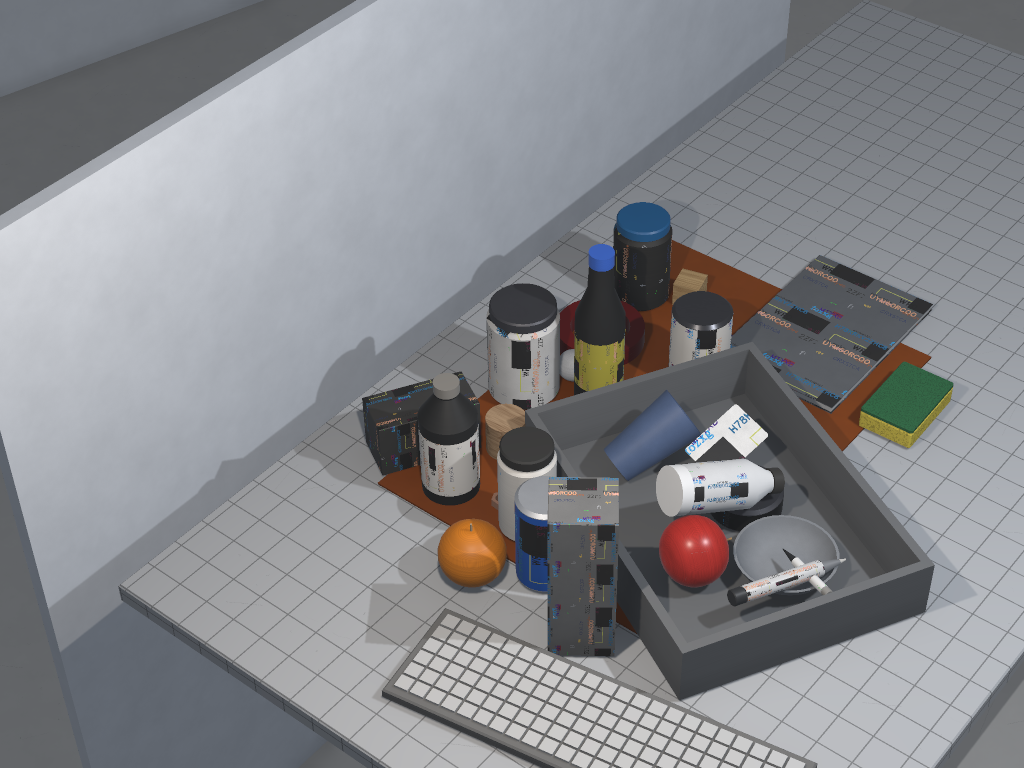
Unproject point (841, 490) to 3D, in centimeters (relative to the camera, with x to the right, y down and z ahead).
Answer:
(37.4, 12.1, 211.6)

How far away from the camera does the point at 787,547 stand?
209.4 centimetres

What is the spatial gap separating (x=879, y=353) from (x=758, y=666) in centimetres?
53.8

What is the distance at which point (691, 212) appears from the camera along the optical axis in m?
2.582

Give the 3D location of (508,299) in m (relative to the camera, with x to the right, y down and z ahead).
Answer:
(-0.004, -0.101, 2.226)

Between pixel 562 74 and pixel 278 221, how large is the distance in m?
0.571

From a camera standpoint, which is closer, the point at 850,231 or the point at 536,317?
the point at 536,317

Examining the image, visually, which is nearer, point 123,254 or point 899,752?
point 899,752

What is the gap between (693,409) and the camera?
2273 millimetres

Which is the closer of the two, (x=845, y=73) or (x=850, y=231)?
(x=850, y=231)

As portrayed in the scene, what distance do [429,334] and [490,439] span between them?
479mm

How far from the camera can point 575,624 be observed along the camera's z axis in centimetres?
195.6

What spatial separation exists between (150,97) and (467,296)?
1.845m

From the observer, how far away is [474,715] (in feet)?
6.297

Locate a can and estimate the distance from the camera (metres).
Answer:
(699, 326), 2.225 metres

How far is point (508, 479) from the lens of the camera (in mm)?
2049

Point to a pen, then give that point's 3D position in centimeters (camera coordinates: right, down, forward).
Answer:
(813, 579), at (32.5, 21.1, 201.3)

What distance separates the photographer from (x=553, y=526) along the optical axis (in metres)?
1.859

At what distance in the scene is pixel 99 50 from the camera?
14.395 ft
